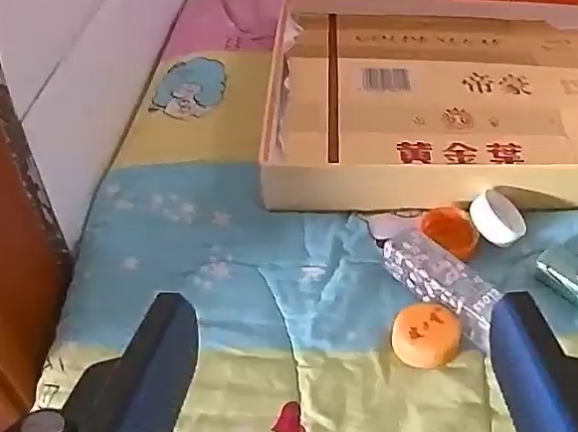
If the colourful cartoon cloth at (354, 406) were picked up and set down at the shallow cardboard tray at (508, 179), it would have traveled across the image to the right.
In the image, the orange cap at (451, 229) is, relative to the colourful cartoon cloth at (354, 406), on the right.
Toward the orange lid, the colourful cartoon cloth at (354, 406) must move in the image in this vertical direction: up.
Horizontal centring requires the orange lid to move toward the left.
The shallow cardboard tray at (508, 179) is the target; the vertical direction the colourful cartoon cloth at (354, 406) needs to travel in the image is up.
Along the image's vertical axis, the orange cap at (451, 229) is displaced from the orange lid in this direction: up.
